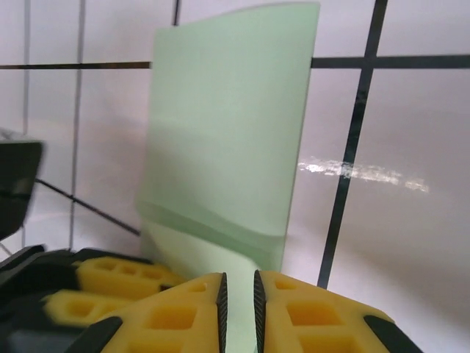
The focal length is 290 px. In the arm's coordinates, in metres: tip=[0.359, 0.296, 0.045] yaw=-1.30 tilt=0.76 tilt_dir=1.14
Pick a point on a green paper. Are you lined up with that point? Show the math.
Green paper: pixel (232, 71)
Spot straight below the gripper: (288, 262)
Gap right in the picture ≈ -0.024 m
Gap up in the picture ≈ 0.083 m
Picture right, in the arm's axes = (cos(yaw), sin(yaw)) = (cos(-1.30), sin(-1.30)) = (0.267, -0.964)
Picture up, in the arm's axes = (-sin(yaw), cos(yaw)) = (0.964, 0.267)
Move = gap right · picture right + gap up · picture up = -0.024 · (0.267, -0.964) + 0.083 · (0.964, 0.267) = (0.074, 0.045) m
Goal = tip + move = (0.359, 0.296) + (0.074, 0.045) = (0.433, 0.341) m
Distance to move = √(0.074² + 0.045²) = 0.087 m
Lined up (within 0.02 m)? 0.087 ≥ 0.02, so no
